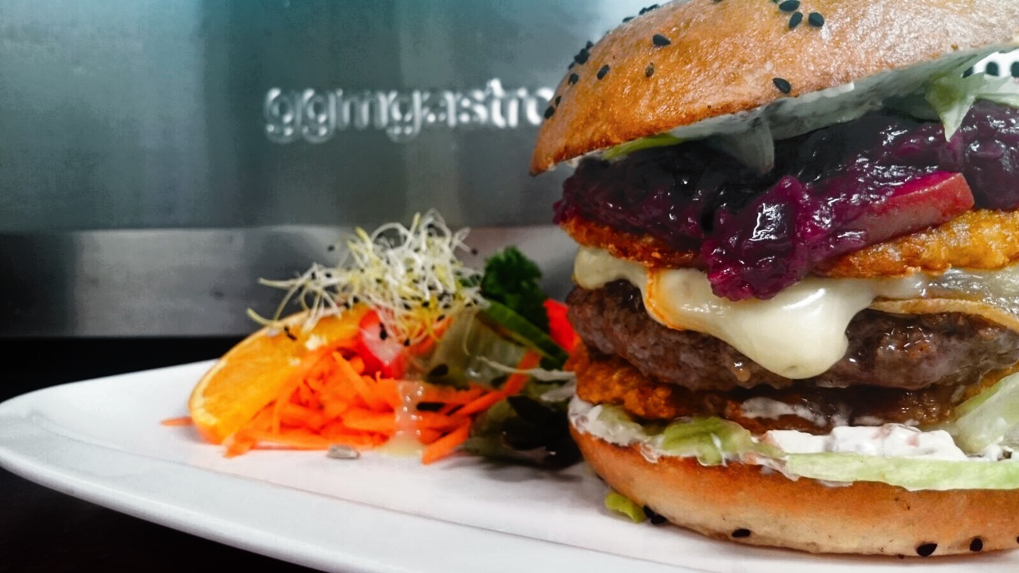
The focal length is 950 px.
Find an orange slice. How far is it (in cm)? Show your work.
Pixel: (259, 373)
Edge pixels: (194, 420), (363, 308)
Apparent span = sqrt((363 - 194)^2 + (420 - 308)^2) = 203 px
Actual span ≈ 5.6 cm
Distance = focal length * actual span / apparent span = 950 * 5.6 / 203 = 26.2 cm
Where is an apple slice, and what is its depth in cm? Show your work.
Pixel: (915, 207)
Edge pixels: (847, 227), (968, 185)
Apparent span = sqrt((968 - 847)^2 + (227 - 185)^2) = 128 px
Actual span ≈ 2.3 cm
Distance = focal length * actual span / apparent span = 950 * 2.3 / 128 = 17.1 cm
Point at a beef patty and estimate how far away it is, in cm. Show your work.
Pixel: (758, 412)
Edge pixels: (578, 387), (1009, 372)
Apparent span = sqrt((1009 - 578)^2 + (387 - 372)^2) = 431 px
Actual span ≈ 8.3 cm
Distance = focal length * actual span / apparent span = 950 * 8.3 / 431 = 18.3 cm
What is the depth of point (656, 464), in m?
0.188
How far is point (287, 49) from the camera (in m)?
0.386
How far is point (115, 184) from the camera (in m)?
0.391
